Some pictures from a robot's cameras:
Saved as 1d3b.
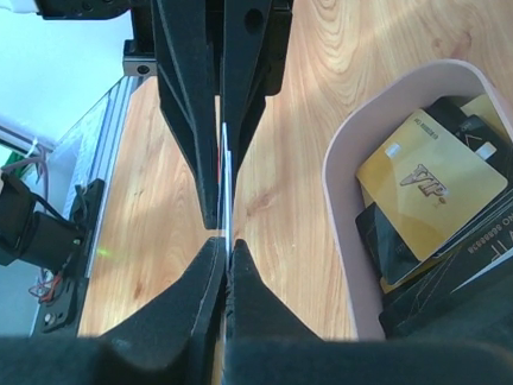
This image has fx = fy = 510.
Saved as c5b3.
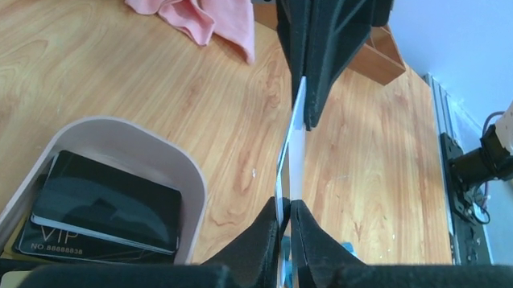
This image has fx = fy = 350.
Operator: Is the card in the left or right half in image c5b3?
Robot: left
